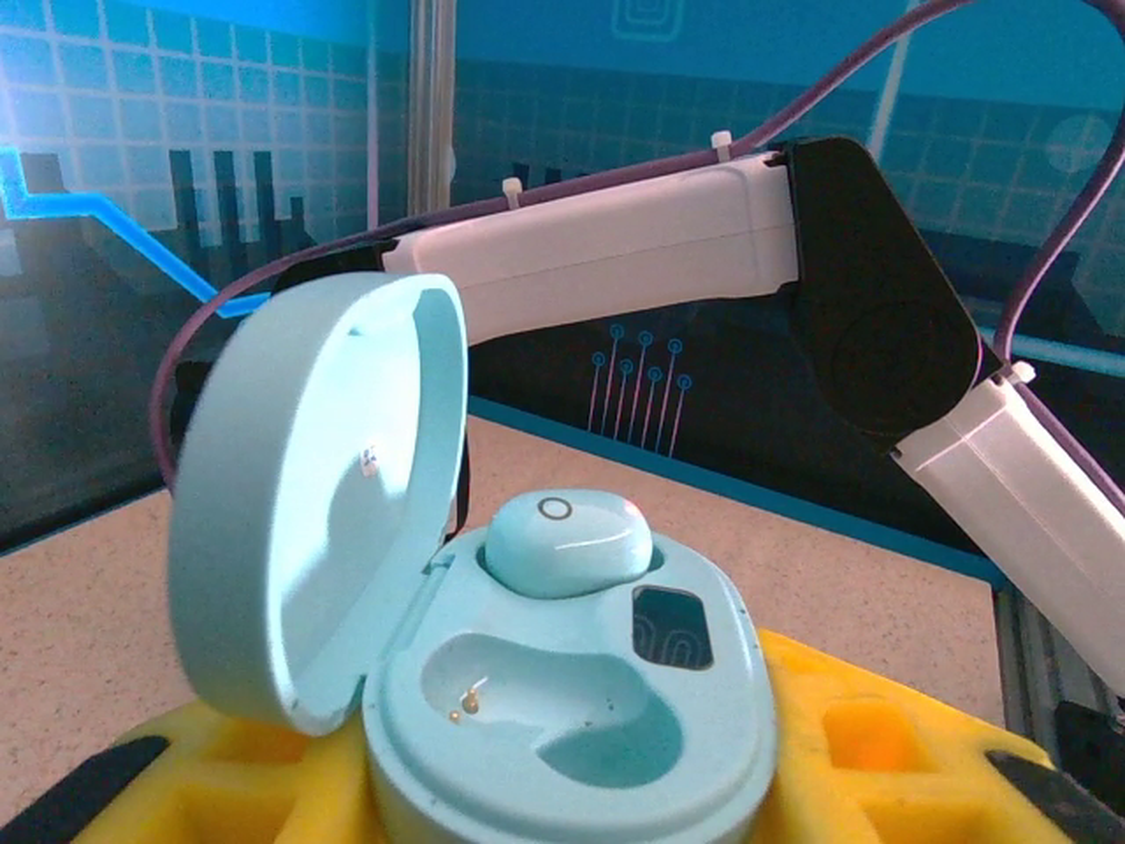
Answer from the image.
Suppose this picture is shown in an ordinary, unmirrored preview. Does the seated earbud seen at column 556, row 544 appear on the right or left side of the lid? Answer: Right
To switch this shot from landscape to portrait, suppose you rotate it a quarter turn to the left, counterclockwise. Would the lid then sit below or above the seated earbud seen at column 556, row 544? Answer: Below
